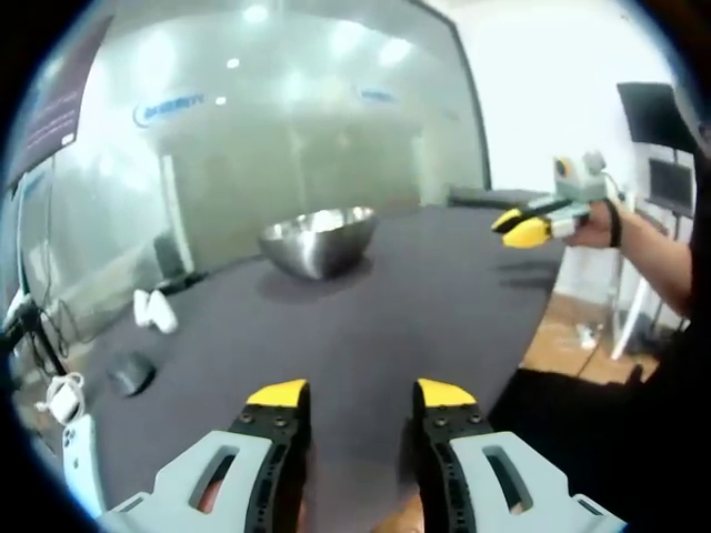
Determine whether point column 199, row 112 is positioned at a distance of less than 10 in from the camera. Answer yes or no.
No
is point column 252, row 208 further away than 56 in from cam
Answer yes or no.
No
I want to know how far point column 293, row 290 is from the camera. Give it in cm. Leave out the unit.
36.0
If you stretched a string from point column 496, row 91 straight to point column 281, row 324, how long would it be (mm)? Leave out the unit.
1787
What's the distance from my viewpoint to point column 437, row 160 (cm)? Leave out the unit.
108.4
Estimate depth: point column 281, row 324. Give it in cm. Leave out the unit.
26.6
